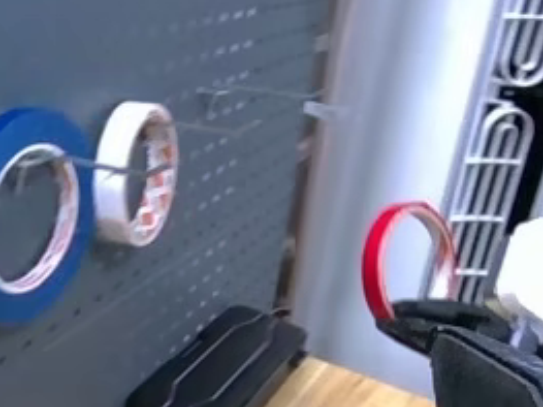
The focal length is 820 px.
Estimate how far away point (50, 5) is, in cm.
41.1
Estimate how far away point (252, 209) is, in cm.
71.2
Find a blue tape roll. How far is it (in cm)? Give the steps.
Location: (19, 135)
Edge pixels: (1, 323), (37, 109)
Apparent size = sqrt((37 - 1)^2 + (323 - 109)^2) = 217 px
Physical size: about 11.2 cm
Depth = focal length * physical size / apparent size = 820 * 11.2 / 217 = 42.3 cm
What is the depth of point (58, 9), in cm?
41.6
